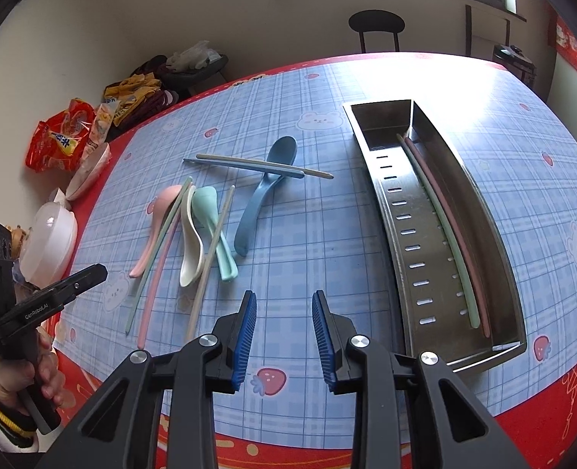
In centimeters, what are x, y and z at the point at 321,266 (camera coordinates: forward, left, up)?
(20.2, -2.9, -2.7)

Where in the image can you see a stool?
(376, 23)

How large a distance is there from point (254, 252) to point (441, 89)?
1.324 ft

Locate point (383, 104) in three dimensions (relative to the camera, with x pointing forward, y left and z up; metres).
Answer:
(0.235, -0.115, 0.156)

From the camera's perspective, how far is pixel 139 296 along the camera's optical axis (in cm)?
23.8

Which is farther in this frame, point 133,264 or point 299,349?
point 133,264

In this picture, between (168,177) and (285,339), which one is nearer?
(285,339)

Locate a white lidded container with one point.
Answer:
[51,242]

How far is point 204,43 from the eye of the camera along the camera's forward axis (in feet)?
2.44

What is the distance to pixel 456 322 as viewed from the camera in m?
0.14

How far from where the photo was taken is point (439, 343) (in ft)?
0.46

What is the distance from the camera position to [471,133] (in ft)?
0.74

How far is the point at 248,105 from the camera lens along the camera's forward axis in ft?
1.25

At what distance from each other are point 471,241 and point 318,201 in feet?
0.52

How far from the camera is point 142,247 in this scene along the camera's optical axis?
27.8 cm

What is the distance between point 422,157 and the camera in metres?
0.22

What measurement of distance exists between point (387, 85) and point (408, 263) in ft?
1.04

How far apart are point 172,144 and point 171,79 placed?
660 mm

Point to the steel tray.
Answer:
(392, 211)

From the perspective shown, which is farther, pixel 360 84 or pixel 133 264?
pixel 360 84
